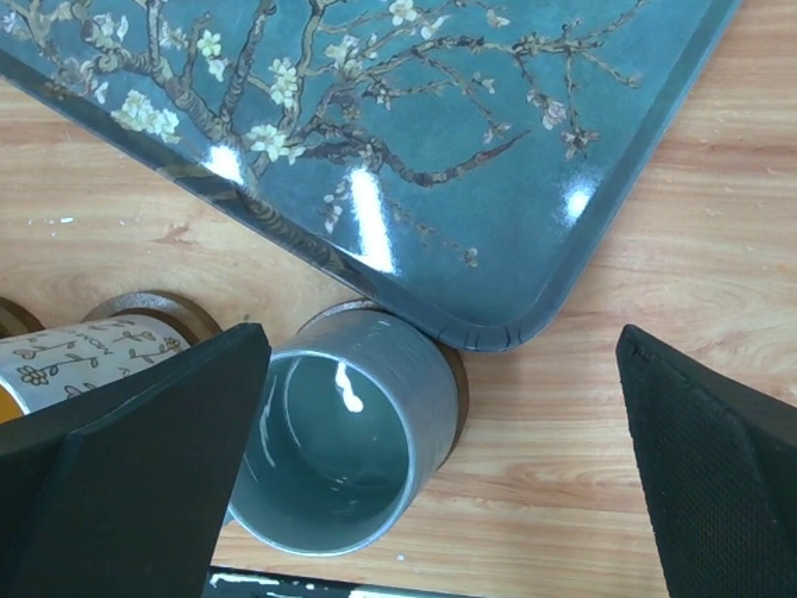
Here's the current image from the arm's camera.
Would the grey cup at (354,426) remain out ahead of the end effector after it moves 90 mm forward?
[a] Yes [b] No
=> b
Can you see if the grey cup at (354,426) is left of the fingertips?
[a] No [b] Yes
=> b
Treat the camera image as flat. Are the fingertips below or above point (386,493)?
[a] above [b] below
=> a
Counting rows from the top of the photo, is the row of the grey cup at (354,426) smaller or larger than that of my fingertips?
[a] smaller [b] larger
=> b
